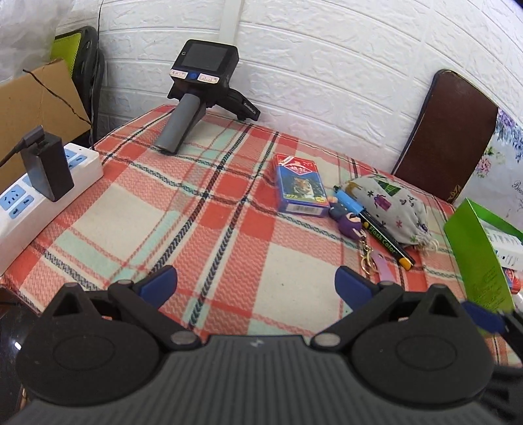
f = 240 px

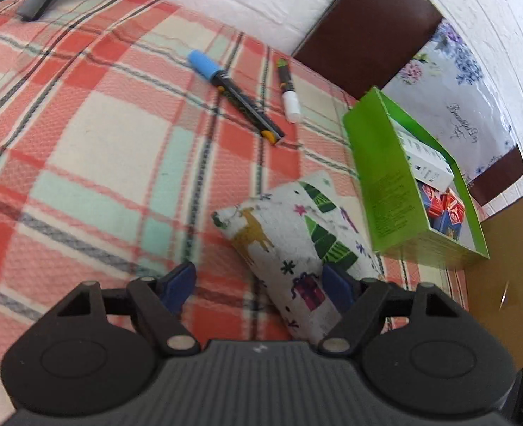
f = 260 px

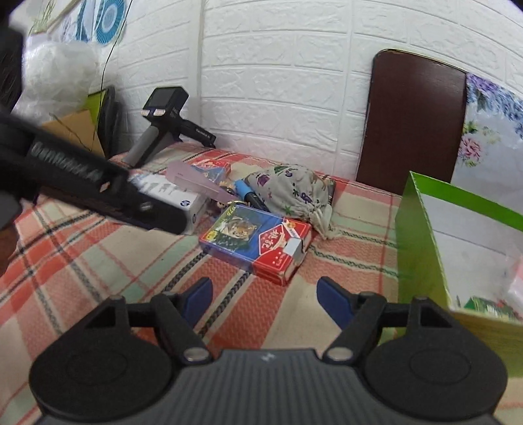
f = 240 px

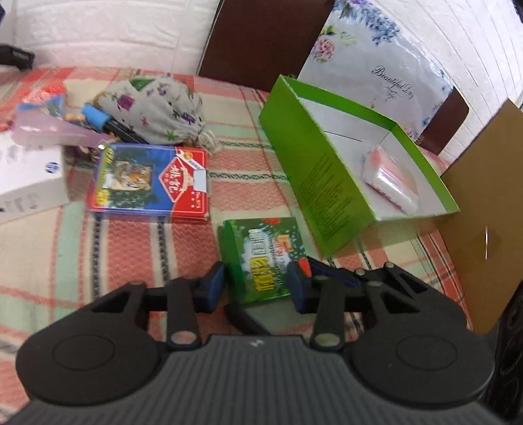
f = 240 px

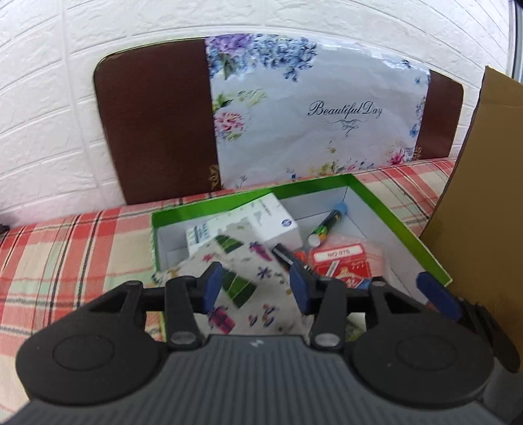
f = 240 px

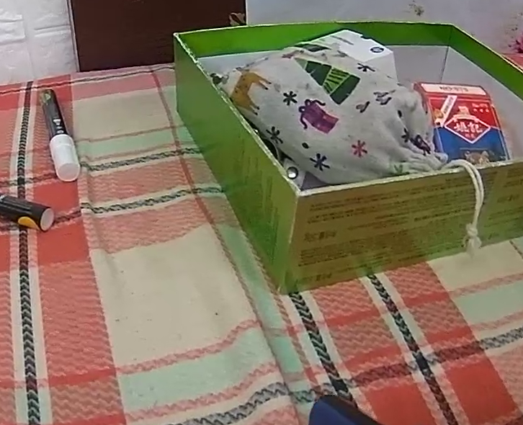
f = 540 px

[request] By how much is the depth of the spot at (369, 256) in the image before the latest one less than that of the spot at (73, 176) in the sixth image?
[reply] 9.1 centimeters
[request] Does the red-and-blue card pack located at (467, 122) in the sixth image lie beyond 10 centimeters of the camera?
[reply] yes
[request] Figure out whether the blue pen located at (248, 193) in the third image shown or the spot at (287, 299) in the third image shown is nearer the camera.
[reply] the spot at (287, 299) in the third image shown
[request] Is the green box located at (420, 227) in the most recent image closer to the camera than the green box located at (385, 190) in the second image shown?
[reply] no
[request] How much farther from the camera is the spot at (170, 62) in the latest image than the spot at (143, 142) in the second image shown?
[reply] 34.4 centimeters
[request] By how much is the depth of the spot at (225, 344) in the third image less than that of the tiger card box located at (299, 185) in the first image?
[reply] 13.2 centimeters
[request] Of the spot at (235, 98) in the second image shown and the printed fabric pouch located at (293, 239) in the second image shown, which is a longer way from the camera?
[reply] the spot at (235, 98) in the second image shown
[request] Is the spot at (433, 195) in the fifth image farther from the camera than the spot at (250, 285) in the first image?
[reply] yes
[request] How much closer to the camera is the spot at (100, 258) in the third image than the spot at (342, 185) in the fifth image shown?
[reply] 13.8 centimeters
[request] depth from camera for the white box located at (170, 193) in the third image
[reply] 24.3 centimeters
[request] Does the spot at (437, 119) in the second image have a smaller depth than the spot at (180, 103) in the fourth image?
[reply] no
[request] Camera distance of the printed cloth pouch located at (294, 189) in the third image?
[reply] 24.1 centimeters
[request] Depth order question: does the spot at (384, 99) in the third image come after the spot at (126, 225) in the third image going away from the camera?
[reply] yes
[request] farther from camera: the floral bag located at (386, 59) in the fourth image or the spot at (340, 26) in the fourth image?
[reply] the floral bag located at (386, 59) in the fourth image
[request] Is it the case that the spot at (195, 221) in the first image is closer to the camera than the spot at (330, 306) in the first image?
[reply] no
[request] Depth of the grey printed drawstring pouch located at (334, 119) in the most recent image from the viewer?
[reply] 29.8 centimeters
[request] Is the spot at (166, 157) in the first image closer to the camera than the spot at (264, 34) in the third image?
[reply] yes
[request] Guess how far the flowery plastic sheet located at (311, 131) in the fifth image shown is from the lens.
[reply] 39.0 centimeters
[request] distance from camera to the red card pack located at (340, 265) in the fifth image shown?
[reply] 22.2 centimeters
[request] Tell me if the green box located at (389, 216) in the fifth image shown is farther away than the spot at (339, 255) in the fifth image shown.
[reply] yes
